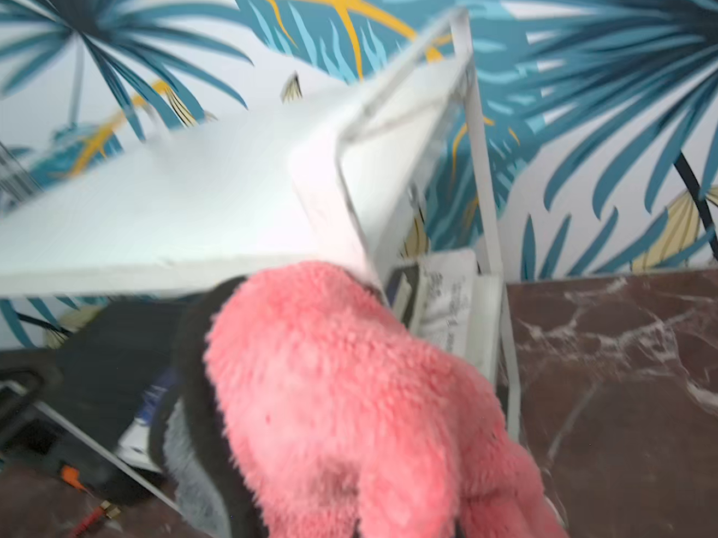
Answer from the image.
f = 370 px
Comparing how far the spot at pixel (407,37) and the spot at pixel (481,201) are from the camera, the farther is the spot at pixel (407,37).
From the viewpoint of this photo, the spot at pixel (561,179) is 47.3 centimeters away.
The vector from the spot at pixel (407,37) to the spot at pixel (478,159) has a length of 24.3 centimeters.
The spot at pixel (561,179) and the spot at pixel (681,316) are 21.9 centimeters apart.
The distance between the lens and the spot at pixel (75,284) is 18.5 centimeters.
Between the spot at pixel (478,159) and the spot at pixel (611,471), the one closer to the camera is the spot at pixel (478,159).
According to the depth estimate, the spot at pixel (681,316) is 41.0 centimeters from the camera.
